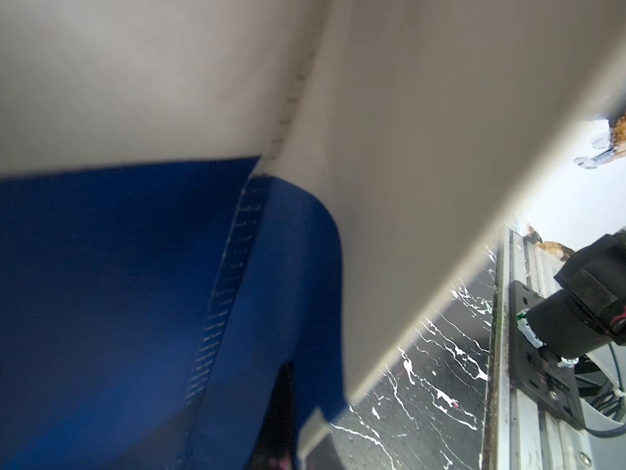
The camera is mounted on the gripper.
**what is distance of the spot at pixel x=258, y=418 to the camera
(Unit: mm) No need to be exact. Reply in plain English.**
From the viewpoint of this photo, the spot at pixel x=258, y=418 is 103mm away.

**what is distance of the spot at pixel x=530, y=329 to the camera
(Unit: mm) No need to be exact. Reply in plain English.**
From the viewpoint of this photo, the spot at pixel x=530, y=329 is 356mm away.

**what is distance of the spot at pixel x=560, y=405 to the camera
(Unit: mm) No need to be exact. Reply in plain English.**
From the viewpoint of this photo, the spot at pixel x=560, y=405 is 302mm away.

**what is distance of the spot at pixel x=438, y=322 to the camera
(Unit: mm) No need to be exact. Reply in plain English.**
From the viewpoint of this photo, the spot at pixel x=438, y=322 is 333mm away.

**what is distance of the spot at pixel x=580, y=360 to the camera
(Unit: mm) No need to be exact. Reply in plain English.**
From the viewpoint of this photo, the spot at pixel x=580, y=360 is 378mm away.

